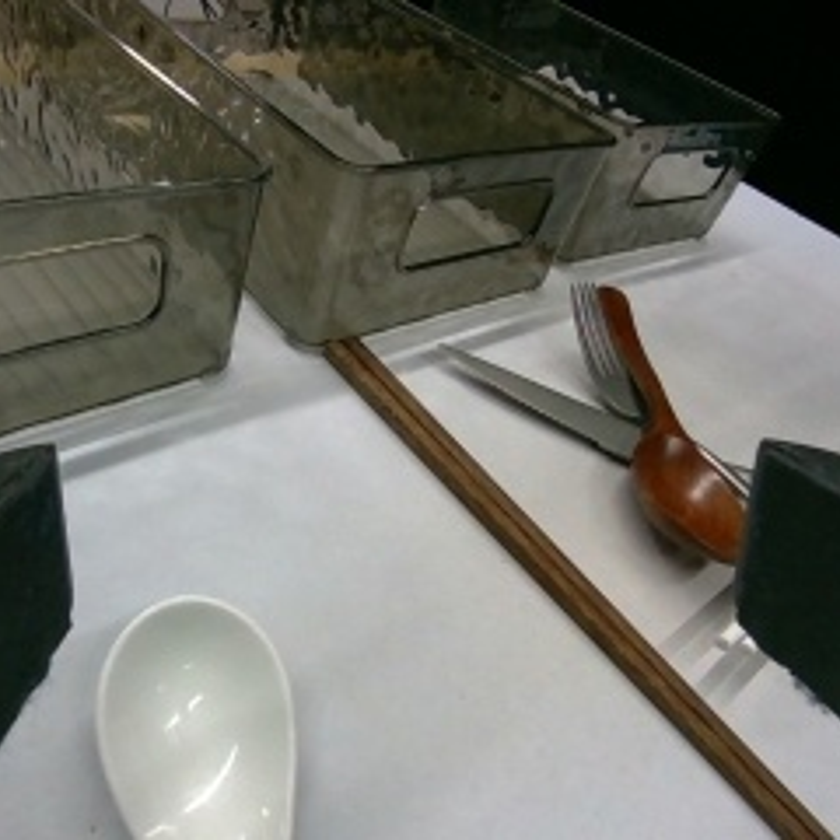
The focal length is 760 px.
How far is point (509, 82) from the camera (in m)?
0.36
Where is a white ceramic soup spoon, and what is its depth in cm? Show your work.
Position in the image: (197, 719)
Opposite edges: (96, 717), (292, 717)
Apparent size = 292 - 96 = 196 px
Actual size: about 4.3 cm
Distance = focal length * actual size / apparent size = 760 * 4.3 / 196 = 16.7 cm
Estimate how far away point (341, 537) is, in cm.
22.9
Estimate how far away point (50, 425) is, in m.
0.23
